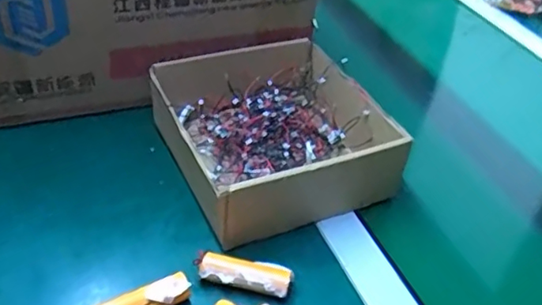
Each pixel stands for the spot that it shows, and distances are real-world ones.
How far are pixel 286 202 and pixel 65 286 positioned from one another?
18.9cm

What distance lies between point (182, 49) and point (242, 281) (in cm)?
27.4

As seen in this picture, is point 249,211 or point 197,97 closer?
point 249,211

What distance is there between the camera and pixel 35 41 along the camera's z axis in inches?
21.14

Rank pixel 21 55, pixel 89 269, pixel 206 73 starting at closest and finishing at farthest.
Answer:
pixel 89 269, pixel 21 55, pixel 206 73

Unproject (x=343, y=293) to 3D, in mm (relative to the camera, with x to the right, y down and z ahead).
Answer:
(59, 115, 464)

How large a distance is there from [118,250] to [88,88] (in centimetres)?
19.2

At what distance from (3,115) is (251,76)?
0.846 ft

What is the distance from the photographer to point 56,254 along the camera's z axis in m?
0.474

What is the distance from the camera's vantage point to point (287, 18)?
626mm

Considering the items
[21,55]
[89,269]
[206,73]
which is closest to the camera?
[89,269]

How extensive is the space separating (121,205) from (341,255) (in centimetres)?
20.6

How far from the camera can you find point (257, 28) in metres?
0.620

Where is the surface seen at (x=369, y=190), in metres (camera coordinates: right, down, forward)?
(0.091, 0.035, 0.527)

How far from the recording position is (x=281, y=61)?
636 millimetres

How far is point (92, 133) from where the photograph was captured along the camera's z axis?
0.602m

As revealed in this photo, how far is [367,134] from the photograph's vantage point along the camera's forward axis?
562 millimetres

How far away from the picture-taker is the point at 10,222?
49.4 centimetres

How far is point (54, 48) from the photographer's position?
1.797 ft

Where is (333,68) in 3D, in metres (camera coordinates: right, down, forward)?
(0.066, -0.089, 0.601)

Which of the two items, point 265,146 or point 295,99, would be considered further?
point 295,99

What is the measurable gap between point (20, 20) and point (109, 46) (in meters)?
0.083

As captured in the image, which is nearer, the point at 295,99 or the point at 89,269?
the point at 89,269
